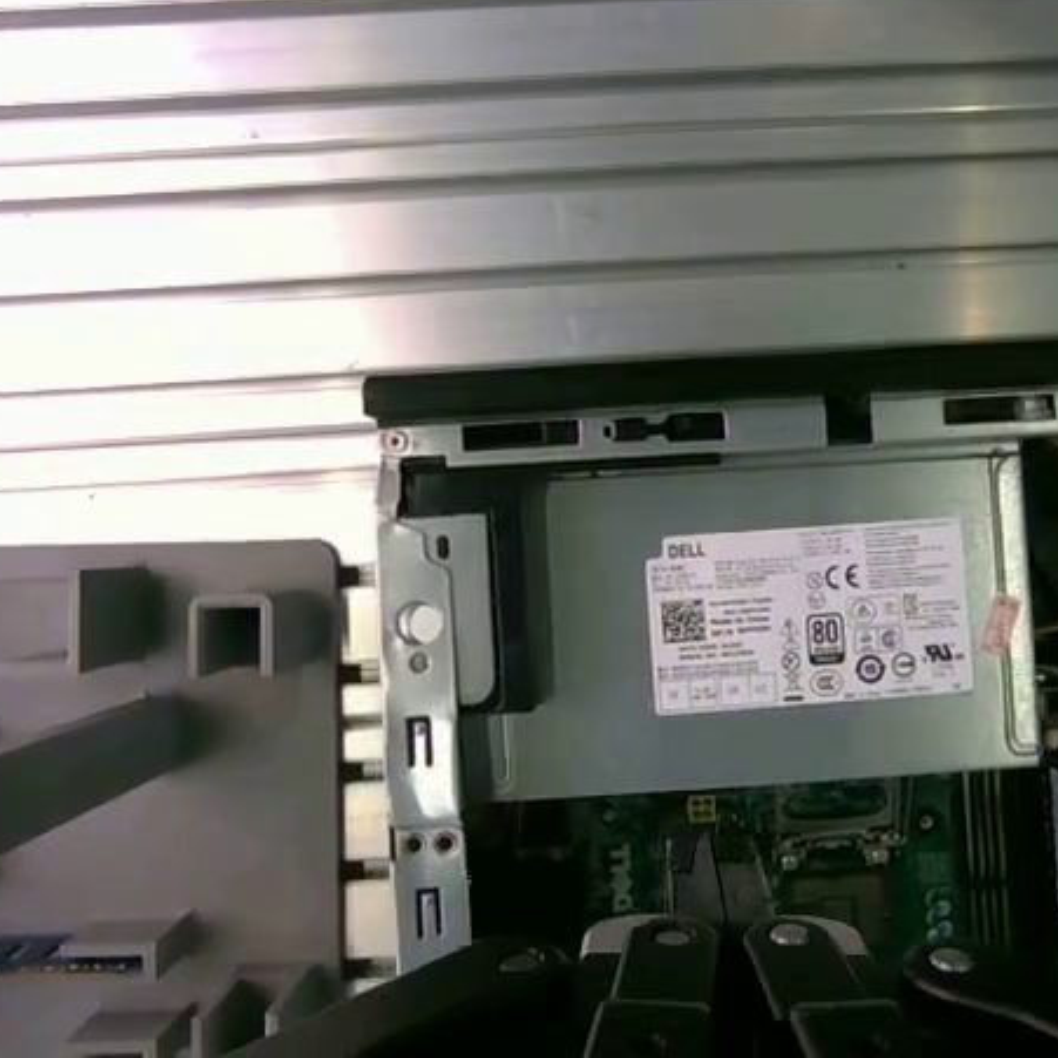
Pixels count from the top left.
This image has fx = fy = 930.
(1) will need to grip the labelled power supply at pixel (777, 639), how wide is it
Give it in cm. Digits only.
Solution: 8.3
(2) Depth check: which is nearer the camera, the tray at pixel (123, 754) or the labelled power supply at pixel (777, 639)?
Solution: labelled power supply
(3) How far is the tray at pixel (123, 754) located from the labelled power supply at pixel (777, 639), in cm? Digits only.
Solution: 25.1
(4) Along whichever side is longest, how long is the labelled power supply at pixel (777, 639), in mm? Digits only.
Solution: 151
